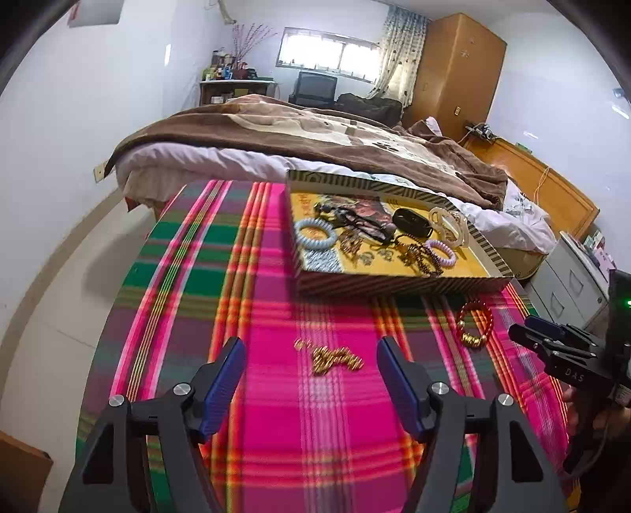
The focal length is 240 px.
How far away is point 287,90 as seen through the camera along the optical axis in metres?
2.10

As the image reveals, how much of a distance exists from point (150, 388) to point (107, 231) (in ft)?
4.24

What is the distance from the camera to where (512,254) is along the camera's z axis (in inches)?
29.95

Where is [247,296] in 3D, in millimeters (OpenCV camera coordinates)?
(-59, 18, 213)

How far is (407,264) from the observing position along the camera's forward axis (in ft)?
0.93

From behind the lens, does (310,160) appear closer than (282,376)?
No

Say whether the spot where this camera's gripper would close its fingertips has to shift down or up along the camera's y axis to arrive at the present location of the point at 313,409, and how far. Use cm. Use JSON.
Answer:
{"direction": "down", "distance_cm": 5.9}

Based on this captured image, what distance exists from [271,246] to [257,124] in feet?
2.51

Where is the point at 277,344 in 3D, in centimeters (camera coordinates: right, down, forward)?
(-2.8, 5.4, 18.5)

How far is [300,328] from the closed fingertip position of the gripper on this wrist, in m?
0.07

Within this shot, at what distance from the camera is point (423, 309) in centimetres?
24.2

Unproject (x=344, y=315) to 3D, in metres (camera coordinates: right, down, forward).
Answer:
(0.029, 0.036, 0.218)

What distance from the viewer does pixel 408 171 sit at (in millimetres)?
801

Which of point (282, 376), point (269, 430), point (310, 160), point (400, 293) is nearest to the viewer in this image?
point (269, 430)

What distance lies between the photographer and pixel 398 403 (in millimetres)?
85

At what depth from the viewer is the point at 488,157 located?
1.44 metres

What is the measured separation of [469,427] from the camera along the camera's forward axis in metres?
0.06

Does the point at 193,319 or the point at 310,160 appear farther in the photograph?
the point at 310,160

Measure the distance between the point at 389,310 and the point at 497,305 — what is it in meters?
0.19

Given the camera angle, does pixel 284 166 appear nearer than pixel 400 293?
No

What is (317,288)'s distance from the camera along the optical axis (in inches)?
8.50

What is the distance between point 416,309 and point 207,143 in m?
0.67

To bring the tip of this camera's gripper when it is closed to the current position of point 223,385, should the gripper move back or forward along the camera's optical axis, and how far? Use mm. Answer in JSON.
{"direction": "back", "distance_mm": 45}

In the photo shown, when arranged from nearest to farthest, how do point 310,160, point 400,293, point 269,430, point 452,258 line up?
point 269,430 < point 400,293 < point 452,258 < point 310,160

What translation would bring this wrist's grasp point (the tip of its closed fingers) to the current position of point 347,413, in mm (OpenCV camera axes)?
(25, 64, 23)

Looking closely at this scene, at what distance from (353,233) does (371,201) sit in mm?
123

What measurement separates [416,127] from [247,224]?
206.5cm
